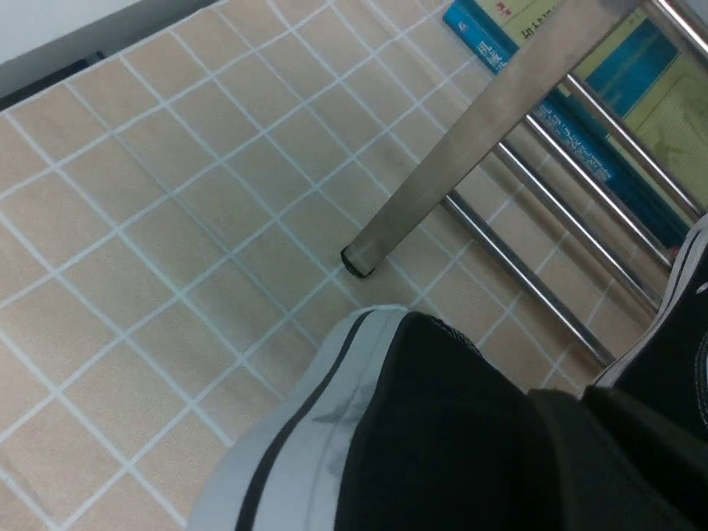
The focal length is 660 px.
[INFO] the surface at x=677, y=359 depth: 32.2 centimeters
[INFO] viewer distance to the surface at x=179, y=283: 35.2 centimeters
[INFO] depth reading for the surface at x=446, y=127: 49.7 centimeters
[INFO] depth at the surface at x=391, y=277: 41.6 centimeters
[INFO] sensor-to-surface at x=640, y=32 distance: 62.1 centimeters
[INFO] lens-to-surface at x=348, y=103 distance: 46.5 centimeters
